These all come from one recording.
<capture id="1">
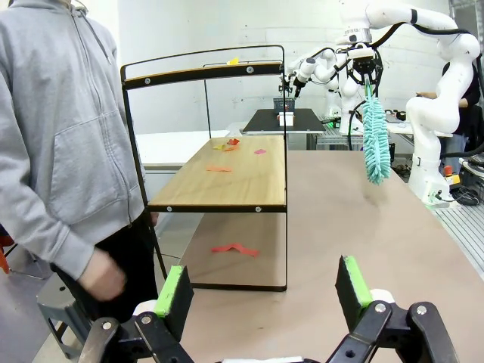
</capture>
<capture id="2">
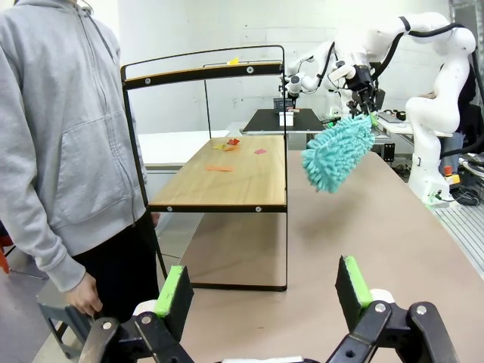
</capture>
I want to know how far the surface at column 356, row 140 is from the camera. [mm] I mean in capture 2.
about 552 millimetres

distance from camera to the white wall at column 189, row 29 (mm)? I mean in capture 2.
about 2997 millimetres

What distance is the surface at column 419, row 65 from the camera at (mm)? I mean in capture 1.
about 2809 millimetres

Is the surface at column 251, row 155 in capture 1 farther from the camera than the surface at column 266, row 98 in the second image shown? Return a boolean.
false

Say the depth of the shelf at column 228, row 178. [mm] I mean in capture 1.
about 452 millimetres

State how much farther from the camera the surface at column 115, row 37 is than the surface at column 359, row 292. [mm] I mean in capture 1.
about 1443 millimetres

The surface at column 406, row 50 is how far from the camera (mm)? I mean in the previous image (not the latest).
about 2756 millimetres

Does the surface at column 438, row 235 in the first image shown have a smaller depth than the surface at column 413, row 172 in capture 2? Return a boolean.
true

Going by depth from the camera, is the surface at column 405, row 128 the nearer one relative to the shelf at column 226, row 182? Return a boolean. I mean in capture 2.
false

